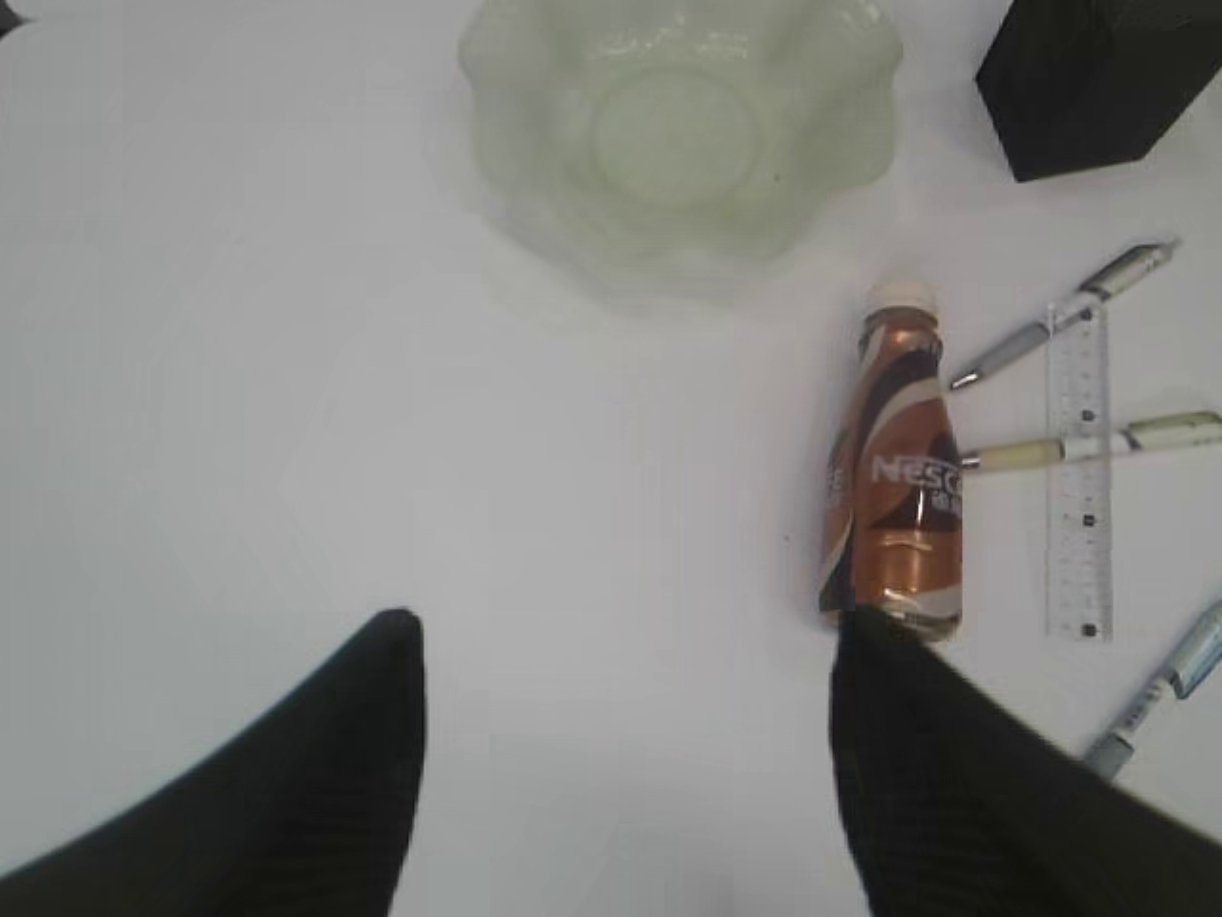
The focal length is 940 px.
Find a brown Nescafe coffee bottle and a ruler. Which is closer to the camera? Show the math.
Brown Nescafe coffee bottle: at (892, 553), depth ≈ 37.7 cm
Ruler: at (1079, 386), depth ≈ 45.4 cm
Comparison: 37.7 < 45.4
Closer to the camera: brown Nescafe coffee bottle
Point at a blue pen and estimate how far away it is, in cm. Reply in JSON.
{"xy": [1121, 746], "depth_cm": 39.7}
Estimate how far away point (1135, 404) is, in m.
0.455
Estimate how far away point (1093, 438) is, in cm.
44.3
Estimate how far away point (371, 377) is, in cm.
46.6
